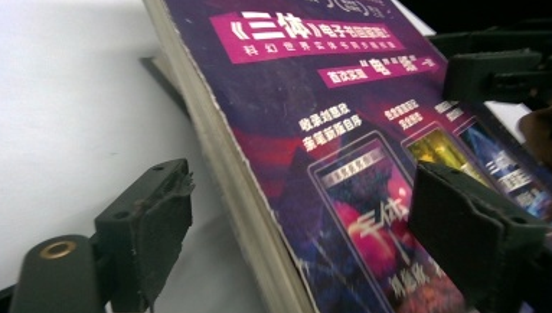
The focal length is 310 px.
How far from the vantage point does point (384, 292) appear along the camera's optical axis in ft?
0.300

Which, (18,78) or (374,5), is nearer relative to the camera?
(18,78)

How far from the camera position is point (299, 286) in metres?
0.080

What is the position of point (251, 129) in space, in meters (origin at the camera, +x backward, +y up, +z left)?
(-0.101, 0.009, 0.008)

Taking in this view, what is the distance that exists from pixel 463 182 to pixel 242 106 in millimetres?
67

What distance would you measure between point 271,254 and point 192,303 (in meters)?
0.039

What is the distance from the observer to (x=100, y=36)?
15.1cm

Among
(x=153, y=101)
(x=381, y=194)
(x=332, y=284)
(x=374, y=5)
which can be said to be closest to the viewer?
(x=332, y=284)

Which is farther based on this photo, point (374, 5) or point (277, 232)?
point (374, 5)

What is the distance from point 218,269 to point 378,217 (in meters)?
0.059

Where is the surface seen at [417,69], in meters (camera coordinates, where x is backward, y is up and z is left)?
(-0.177, 0.048, -0.079)

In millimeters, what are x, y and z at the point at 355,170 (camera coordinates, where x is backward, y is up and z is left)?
(-111, -5, -28)

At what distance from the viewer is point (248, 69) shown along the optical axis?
4.52 inches

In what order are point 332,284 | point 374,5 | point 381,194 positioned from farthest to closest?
point 374,5
point 381,194
point 332,284

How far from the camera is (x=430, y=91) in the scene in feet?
0.551

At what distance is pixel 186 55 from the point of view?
0.106m

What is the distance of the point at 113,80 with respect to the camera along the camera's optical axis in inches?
5.50

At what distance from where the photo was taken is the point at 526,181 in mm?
157

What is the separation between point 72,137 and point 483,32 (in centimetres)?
27.1

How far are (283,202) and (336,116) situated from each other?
0.156 ft

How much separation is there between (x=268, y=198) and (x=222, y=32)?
0.225 ft

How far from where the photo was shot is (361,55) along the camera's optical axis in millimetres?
157

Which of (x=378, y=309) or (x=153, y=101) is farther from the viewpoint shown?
(x=153, y=101)
